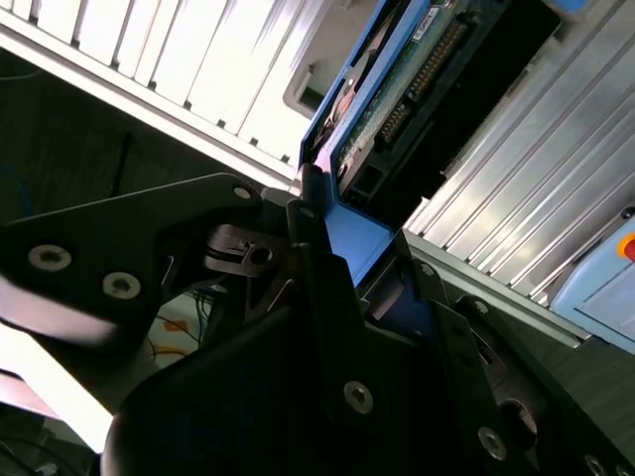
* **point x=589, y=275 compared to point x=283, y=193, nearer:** Point x=283, y=193
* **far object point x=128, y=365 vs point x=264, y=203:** Point x=264, y=203
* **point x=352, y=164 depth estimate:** 13.7 centimetres
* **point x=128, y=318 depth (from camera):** 6.6 centimetres
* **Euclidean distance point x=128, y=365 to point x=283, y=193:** 7.3 centimetres
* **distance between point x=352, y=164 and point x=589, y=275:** 48.5 centimetres
